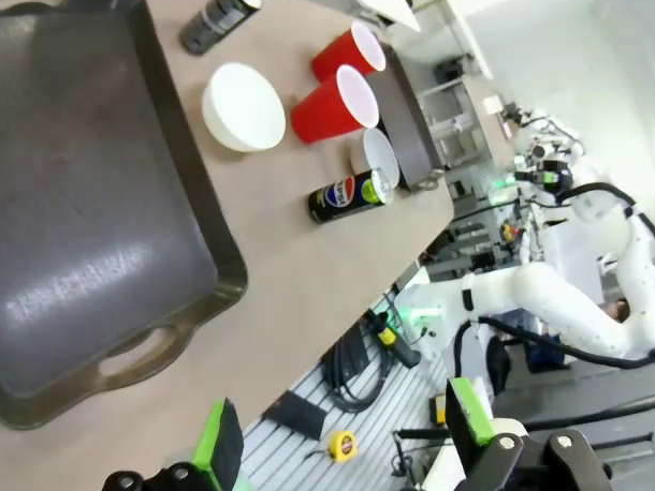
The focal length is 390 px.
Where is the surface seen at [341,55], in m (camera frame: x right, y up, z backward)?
(0.025, 0.328, -0.616)

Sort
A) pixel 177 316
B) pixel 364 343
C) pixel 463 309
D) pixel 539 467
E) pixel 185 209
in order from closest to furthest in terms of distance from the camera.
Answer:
pixel 539 467 → pixel 177 316 → pixel 185 209 → pixel 364 343 → pixel 463 309

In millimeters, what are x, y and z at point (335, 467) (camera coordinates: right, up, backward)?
(16, -429, -667)

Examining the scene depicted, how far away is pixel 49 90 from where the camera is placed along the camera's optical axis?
27.8 centimetres

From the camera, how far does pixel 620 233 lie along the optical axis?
141.37 inches

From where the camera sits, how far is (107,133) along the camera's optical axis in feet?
1.072

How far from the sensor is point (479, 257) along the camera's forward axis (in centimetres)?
251.1

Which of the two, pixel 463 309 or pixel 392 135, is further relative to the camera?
pixel 463 309

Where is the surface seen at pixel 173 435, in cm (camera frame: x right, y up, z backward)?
(-14.3, -17.7, -31.2)

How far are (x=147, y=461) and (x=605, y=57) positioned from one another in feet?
16.592

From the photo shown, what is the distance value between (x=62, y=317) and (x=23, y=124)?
172mm

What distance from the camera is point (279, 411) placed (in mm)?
585

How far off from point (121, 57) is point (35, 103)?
120 millimetres

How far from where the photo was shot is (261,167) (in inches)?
19.50

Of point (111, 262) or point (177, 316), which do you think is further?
point (177, 316)

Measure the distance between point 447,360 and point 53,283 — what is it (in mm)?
1111

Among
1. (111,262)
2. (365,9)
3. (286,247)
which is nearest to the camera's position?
(111,262)

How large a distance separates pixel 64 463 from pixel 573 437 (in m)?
0.335

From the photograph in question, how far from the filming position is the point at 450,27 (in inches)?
137.68

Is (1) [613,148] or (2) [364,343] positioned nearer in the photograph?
(2) [364,343]

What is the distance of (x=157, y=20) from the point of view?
396 mm

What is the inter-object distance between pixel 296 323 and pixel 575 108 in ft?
15.589

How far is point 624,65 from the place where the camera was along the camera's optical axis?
123.44 inches
